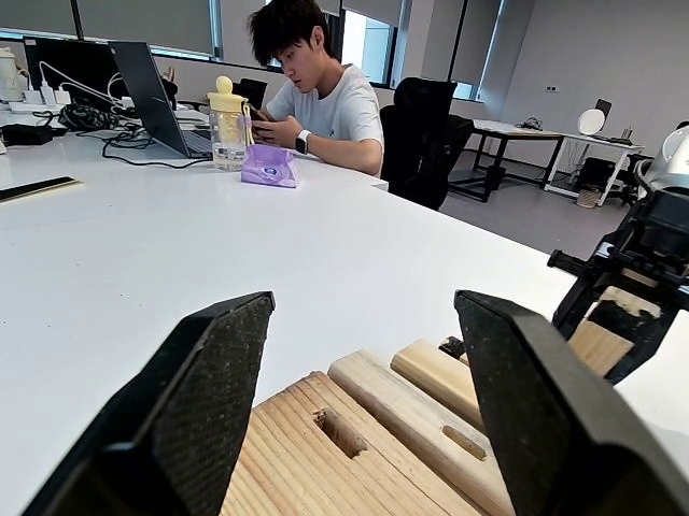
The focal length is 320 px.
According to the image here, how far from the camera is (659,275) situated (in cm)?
19.2

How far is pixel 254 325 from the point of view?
3.43 inches

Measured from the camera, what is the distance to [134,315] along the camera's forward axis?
1.011 feet

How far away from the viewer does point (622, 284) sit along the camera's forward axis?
0.199 m

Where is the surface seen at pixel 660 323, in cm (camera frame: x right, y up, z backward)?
(18.2, -2.7, -19.3)

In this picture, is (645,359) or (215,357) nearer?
(215,357)

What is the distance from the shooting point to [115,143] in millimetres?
822

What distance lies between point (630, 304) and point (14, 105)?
1373 millimetres

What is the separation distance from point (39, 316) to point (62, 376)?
0.296 ft

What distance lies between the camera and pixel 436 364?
0.756 feet

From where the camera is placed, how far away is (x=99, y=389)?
0.774ft

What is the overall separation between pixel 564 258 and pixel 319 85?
3.285ft

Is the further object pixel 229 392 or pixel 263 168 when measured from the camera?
pixel 263 168

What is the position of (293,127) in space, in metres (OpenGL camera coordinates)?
(-0.169, 0.424, -0.916)

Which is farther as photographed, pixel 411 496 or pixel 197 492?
pixel 411 496

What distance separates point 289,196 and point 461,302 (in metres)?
0.628

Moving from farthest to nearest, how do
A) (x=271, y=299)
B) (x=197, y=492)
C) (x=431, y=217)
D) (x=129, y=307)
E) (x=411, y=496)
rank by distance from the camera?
(x=431, y=217) > (x=129, y=307) > (x=411, y=496) > (x=271, y=299) > (x=197, y=492)

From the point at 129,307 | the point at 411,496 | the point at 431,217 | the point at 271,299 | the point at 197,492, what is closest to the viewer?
the point at 197,492

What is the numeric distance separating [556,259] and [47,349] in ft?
1.332

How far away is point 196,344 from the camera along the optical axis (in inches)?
2.45

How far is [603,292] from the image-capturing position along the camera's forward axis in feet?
0.677

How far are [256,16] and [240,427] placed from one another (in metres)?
1.161

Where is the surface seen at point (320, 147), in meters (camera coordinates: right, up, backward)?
(-0.092, 0.359, -0.896)
